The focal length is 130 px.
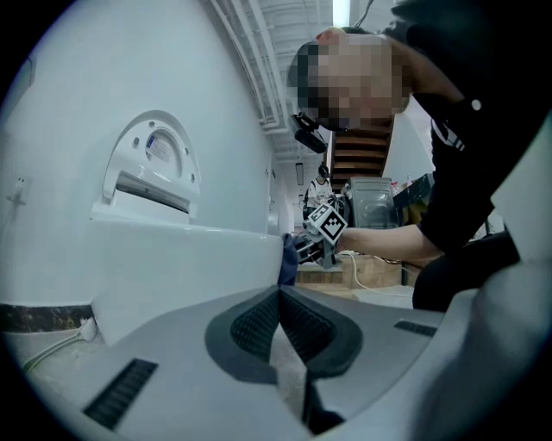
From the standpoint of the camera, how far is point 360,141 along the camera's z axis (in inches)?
81.23

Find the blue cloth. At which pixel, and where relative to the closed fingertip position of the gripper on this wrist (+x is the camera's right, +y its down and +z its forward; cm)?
[287, 257], offset (1.7, 2.6, 16.8)

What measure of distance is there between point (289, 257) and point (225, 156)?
1203mm

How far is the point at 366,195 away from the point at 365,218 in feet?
0.841

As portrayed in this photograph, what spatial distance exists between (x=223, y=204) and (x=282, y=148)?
99.94 inches

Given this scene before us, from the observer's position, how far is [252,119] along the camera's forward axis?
1692mm

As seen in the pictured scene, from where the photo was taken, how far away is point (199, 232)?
0.129 m

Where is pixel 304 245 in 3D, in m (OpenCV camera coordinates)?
(0.069, 0.057, 0.307)

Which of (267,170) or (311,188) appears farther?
(267,170)

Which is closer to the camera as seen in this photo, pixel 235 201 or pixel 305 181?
pixel 235 201

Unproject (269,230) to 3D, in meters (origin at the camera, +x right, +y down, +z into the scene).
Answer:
(-0.134, 0.178, 2.571)

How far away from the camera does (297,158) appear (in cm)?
315.1

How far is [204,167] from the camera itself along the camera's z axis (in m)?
0.861

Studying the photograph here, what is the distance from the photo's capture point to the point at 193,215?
51.7 cm

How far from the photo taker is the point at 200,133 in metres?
0.777

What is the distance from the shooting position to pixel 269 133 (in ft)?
7.462

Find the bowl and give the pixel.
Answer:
[172,257]

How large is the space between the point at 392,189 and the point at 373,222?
48.3 centimetres

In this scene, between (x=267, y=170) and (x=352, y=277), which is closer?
(x=352, y=277)
